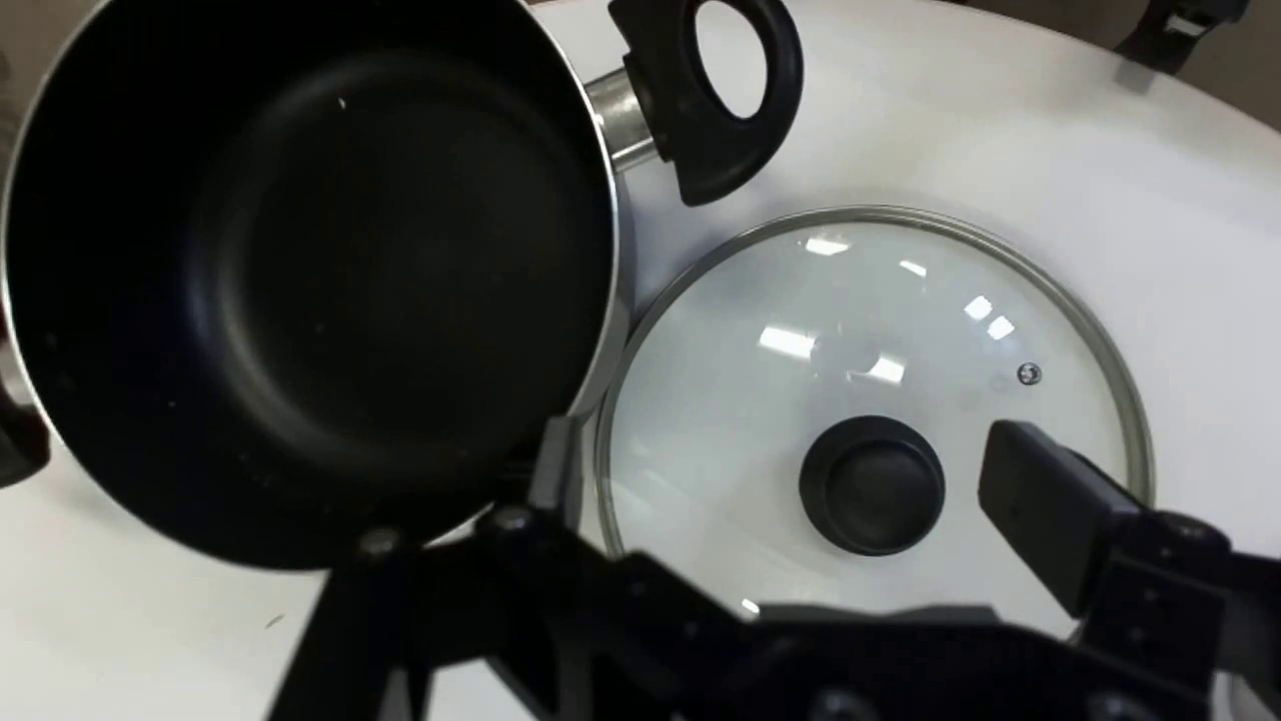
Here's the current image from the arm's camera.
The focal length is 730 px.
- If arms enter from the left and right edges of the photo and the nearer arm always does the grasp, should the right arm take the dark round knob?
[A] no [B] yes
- [B] yes
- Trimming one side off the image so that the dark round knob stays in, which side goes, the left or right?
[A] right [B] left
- [B] left
